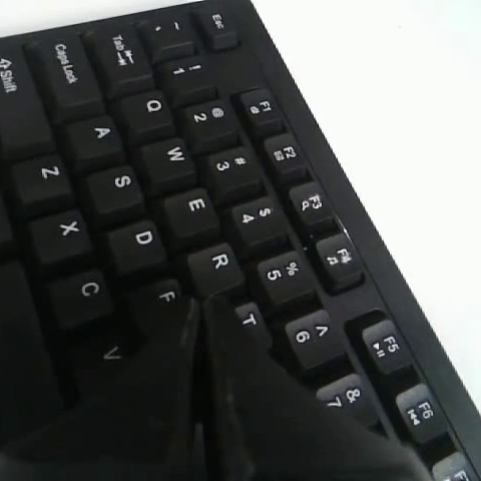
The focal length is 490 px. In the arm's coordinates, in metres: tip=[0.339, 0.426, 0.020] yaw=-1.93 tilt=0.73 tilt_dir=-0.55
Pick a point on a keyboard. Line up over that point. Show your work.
Keyboard: at (72, 174)
Where the gripper would land: (189, 363)
Error right in the picture ≈ -0.037 m
Error up in the picture ≈ 0.055 m
Picture right, in the arm's axes = (cos(yaw), sin(yaw)) = (cos(-1.93), sin(-1.93)) = (-0.352, -0.936)
Picture up, in the arm's axes = (-sin(yaw), cos(yaw)) = (0.936, -0.352)
Move = error right × picture right + error up × picture up = -0.037 × (-0.352, -0.936) + 0.055 × (0.936, -0.352) = (0.065, 0.015) m
Target = tip + move = (0.339, 0.426) + (0.065, 0.015) = (0.404, 0.441) m
Distance to move = √(0.065² + 0.015²) = 0.067 m
Lined up before the move (within 0.02 m)? 0.067 ≥ 0.02, so no
